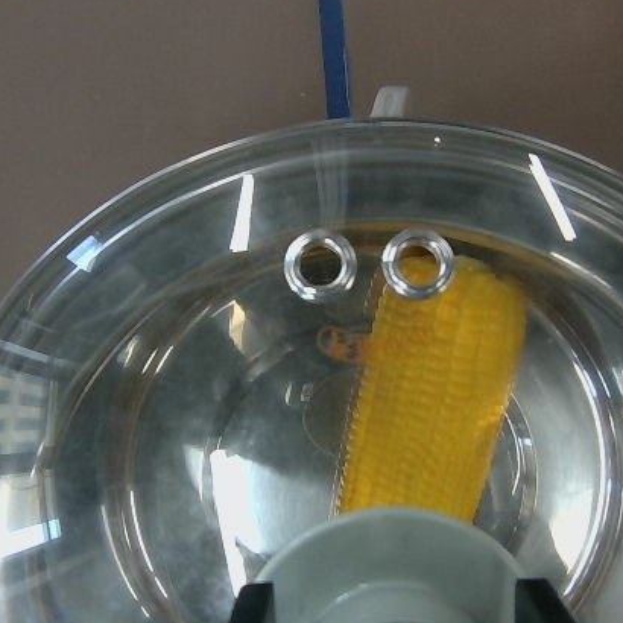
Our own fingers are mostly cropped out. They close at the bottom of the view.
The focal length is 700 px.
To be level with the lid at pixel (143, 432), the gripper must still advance 9.9 cm.
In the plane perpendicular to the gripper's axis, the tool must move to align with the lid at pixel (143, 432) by 8.4 cm to the left and 2.2 cm up.
